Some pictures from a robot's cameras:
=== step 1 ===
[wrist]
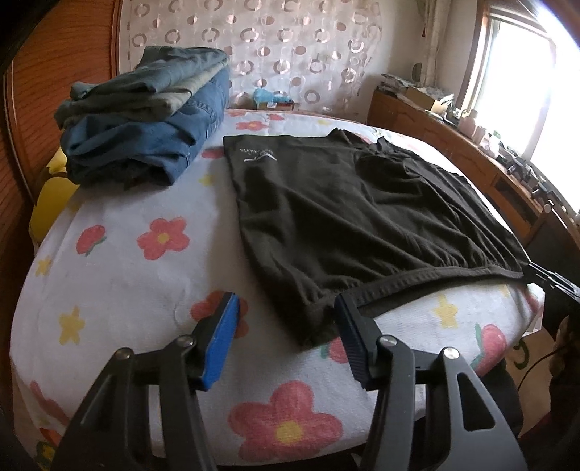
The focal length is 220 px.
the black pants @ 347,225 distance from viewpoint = 16 cm
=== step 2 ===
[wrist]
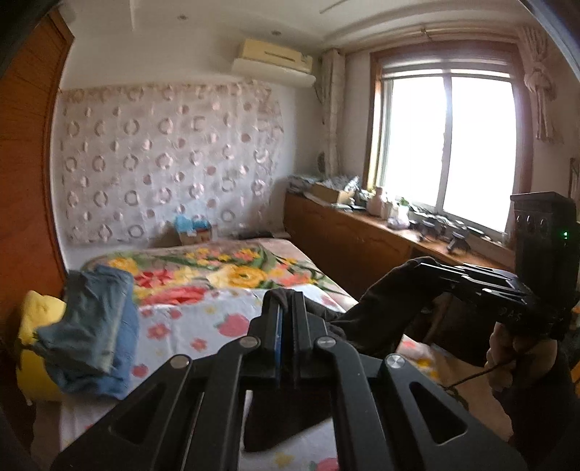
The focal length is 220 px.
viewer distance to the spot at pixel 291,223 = 238 cm
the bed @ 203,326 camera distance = 45 cm
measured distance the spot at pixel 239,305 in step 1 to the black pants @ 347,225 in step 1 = 9 cm
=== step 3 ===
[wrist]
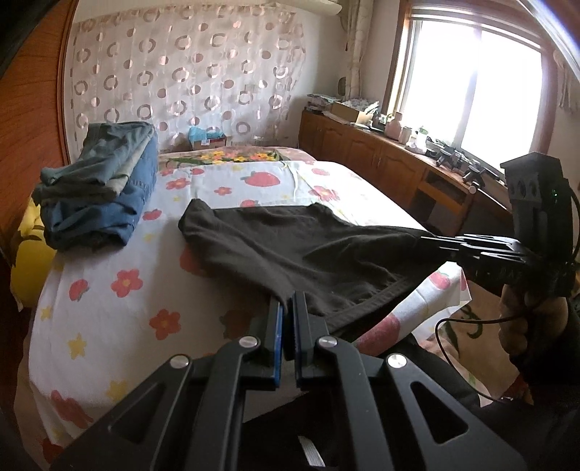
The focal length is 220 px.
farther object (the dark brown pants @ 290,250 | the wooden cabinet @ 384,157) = The wooden cabinet
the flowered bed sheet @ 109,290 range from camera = 19 cm
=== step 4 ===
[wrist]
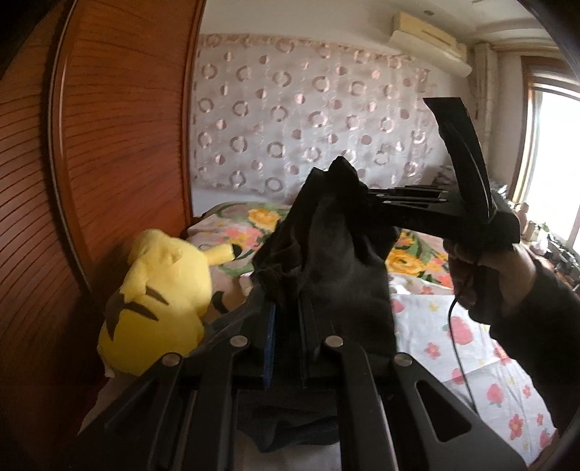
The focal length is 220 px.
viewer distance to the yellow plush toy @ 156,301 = 38 cm
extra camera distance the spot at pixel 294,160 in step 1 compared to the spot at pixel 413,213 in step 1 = 4 cm
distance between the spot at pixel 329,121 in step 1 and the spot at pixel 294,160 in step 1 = 23 cm
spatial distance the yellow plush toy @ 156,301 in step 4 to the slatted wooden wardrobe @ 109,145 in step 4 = 44 cm
